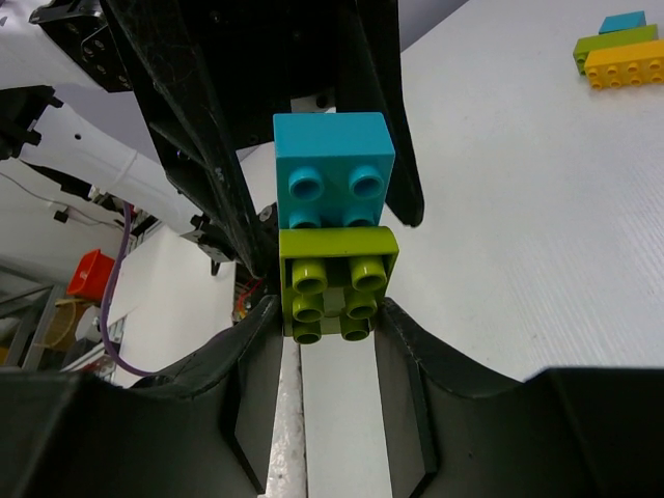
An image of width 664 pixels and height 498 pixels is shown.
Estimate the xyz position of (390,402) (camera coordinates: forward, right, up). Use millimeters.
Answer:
(104, 16, -39)

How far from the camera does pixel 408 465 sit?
80 mm

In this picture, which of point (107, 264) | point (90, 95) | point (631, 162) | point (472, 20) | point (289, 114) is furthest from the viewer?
point (107, 264)

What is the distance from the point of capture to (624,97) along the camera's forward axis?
1.250 feet

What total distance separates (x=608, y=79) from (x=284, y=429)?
19.53 inches

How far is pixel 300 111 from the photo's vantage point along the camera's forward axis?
0.182 meters

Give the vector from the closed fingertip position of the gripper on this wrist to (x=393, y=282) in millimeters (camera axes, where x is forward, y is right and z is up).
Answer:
(314, 74, -19)

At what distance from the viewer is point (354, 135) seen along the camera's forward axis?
103mm

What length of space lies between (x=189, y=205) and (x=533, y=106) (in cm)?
41.7

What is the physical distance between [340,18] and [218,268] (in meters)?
0.619

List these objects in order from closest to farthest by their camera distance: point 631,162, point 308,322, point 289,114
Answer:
point 289,114, point 308,322, point 631,162

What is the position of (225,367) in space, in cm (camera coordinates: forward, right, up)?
(8.2, -2.1, -2.4)

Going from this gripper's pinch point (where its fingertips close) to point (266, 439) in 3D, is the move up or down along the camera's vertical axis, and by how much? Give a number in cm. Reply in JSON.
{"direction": "down", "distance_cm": 3.0}

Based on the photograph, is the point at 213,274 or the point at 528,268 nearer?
the point at 528,268

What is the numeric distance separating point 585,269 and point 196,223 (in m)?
0.422

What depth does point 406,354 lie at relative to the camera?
88 millimetres

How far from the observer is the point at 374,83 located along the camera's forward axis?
5.53 inches

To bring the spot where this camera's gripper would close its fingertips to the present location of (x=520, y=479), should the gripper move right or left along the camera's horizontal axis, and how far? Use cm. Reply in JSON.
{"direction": "right", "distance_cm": 1.9}

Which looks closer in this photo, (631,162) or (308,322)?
(308,322)

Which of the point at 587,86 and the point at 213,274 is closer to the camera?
the point at 587,86

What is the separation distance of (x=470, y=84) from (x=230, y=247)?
37.7cm

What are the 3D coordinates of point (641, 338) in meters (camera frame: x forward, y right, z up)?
(0.293, 0.227, -0.066)

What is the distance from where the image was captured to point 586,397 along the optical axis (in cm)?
3.2

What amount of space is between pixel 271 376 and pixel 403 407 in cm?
4.3

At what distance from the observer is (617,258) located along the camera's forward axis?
32.5 cm

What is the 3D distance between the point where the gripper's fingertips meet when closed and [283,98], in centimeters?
8.8

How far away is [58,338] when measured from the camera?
2867mm
